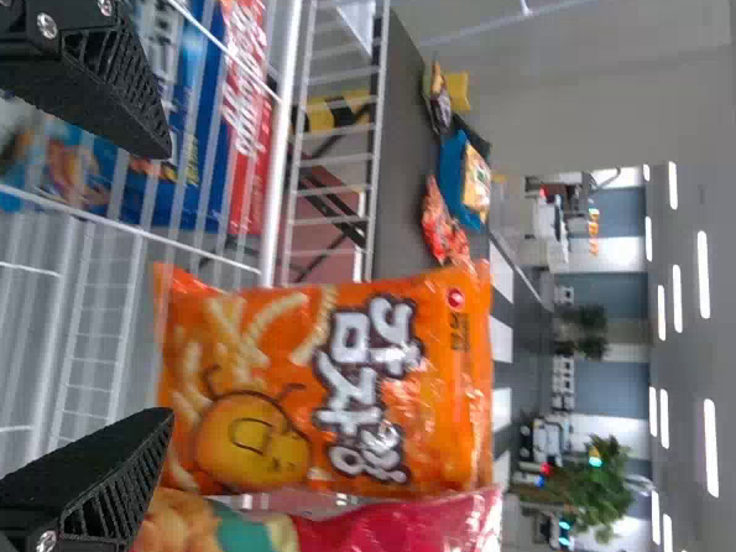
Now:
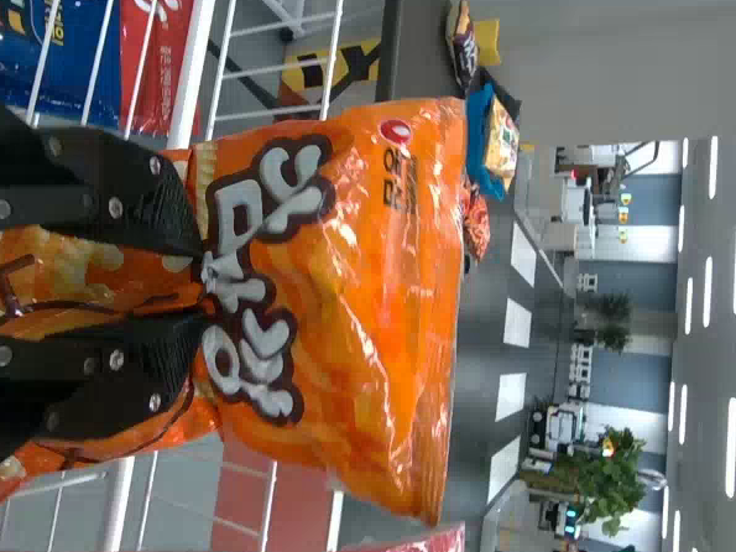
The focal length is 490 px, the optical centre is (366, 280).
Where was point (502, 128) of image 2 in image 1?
[476, 169]
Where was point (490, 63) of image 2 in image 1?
[461, 109]
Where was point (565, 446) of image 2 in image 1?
[554, 457]
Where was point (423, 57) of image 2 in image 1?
[405, 115]
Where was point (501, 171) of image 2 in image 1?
[477, 206]
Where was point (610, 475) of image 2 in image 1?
[599, 484]
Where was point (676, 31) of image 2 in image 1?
[620, 80]
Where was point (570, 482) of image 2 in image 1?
[561, 493]
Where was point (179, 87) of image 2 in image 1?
[267, 203]
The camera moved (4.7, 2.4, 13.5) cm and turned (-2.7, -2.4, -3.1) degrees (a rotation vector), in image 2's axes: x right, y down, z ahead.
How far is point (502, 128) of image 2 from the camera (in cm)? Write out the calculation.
In image 1: (476, 169)
Lens distortion: small
With the camera's turn undone = (476, 169) rotated by (2.7, 2.4, 3.1) degrees = (506, 150)
Shift in y = 150 - 128 = 22 px
Pixels from centre = 150 - 280 = -130 px
Depth = (focal length * move down - pixels from centre * move ahead) / shift = (490 * 2.4 - (-130) * 13.5) / 22 = (1176 - (-1755)) / 22 = 2931 / 22 = 133.2 cm
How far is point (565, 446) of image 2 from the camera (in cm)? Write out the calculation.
In image 1: (554, 457)
Lens distortion: small
With the camera's turn undone = (554, 457) rotated by (2.7, 2.4, 3.1) degrees = (565, 444)
Shift in y = 444 - 446 = -2 px, too small to triangulate
Estimated depth: about 718.2 cm
